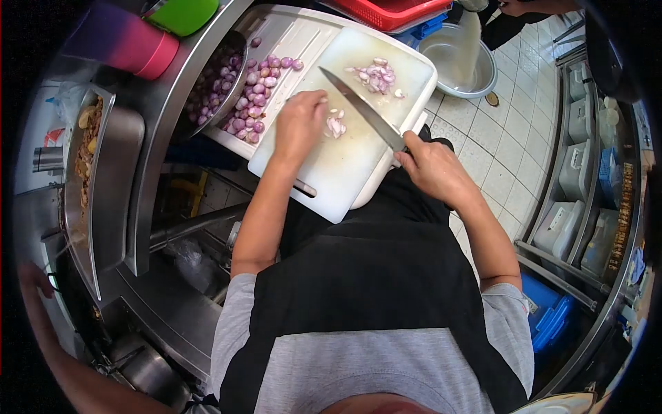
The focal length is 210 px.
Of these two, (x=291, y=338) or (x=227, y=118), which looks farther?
(x=227, y=118)

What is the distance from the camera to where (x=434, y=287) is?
0.182 metres

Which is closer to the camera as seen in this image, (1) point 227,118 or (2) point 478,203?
(2) point 478,203

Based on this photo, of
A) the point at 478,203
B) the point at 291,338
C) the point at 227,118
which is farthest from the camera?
the point at 227,118

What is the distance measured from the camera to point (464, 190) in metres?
0.236

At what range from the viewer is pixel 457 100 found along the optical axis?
0.866 meters

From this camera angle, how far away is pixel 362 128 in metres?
0.354

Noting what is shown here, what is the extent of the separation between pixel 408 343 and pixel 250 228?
272 millimetres

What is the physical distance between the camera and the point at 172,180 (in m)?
0.923

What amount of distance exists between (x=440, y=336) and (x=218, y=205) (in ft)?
4.177

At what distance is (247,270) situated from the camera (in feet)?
1.005

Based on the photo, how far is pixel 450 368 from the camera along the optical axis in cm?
13.3

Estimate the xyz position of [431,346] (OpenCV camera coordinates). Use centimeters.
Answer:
(8.6, 11.8, 15.4)

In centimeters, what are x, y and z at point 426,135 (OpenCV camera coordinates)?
(43.3, -40.5, 91.2)

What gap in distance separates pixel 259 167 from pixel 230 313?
0.262 meters

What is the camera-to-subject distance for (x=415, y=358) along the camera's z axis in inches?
5.69

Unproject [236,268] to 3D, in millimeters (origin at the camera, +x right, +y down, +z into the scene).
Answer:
(-165, 81, 309)

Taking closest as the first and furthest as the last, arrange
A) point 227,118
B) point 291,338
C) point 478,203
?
point 291,338, point 478,203, point 227,118

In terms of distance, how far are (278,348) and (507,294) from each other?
0.949 feet

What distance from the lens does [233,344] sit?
17.3cm

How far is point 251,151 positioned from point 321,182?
0.512ft

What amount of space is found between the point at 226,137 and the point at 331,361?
1.447 feet
